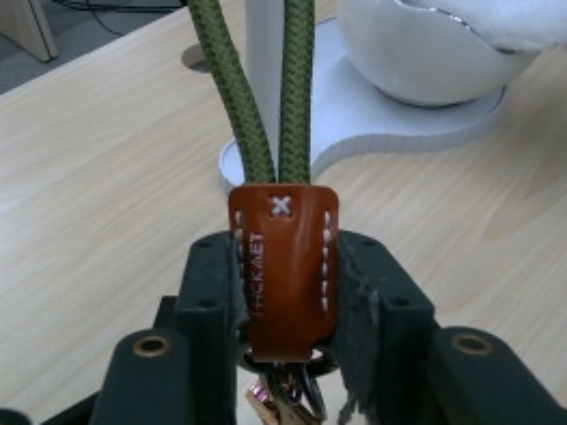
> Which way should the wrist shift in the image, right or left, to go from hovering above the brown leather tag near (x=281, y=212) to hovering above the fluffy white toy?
right
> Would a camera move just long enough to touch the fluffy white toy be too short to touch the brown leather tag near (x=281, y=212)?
no
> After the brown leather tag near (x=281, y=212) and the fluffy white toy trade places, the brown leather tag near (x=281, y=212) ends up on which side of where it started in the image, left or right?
right
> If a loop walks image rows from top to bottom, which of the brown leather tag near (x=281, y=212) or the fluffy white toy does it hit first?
the fluffy white toy
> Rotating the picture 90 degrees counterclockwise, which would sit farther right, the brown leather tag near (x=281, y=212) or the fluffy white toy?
the brown leather tag
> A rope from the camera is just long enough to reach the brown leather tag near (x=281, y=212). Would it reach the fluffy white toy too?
no
